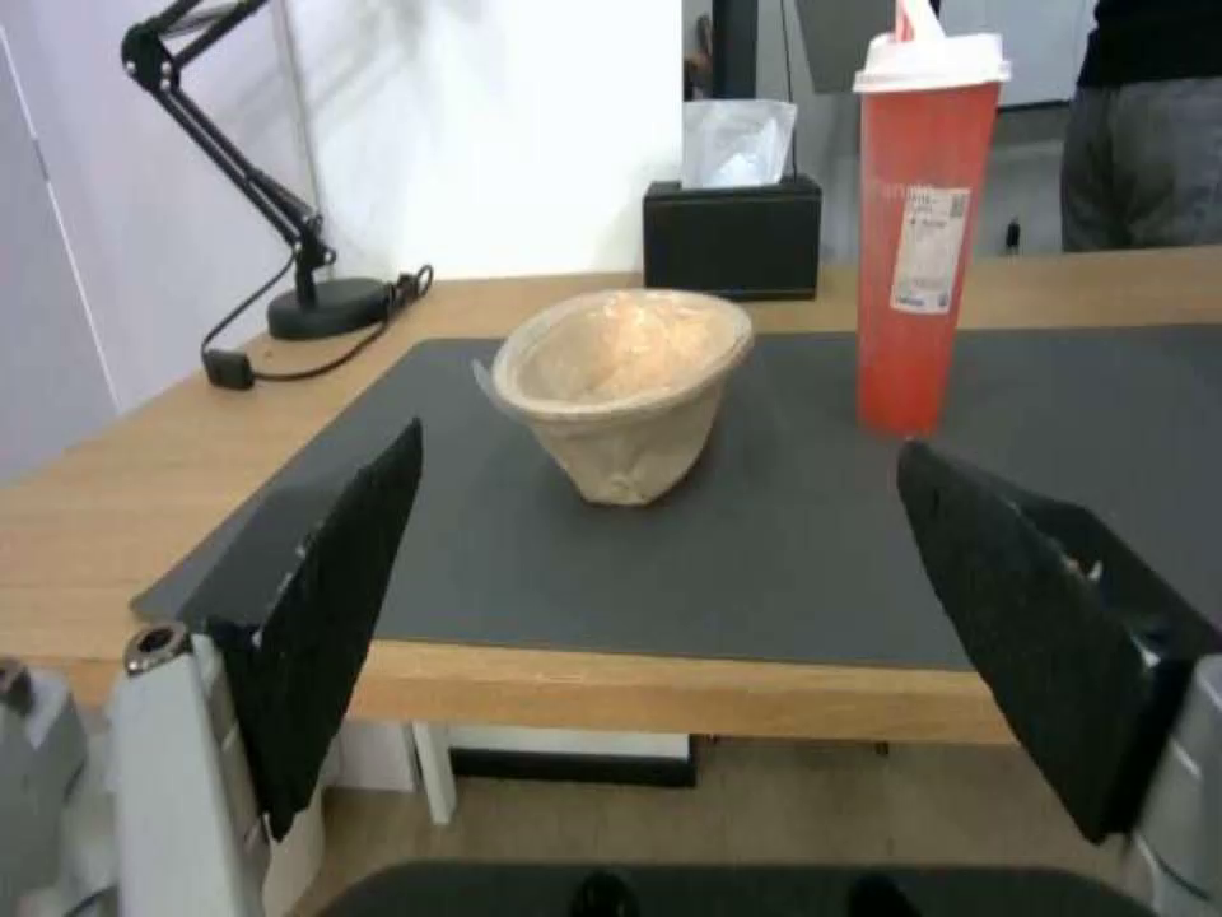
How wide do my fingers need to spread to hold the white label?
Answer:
0.036 meters
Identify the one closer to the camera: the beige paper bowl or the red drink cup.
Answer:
the red drink cup
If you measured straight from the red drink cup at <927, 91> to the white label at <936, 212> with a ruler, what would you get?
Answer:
0.053 meters
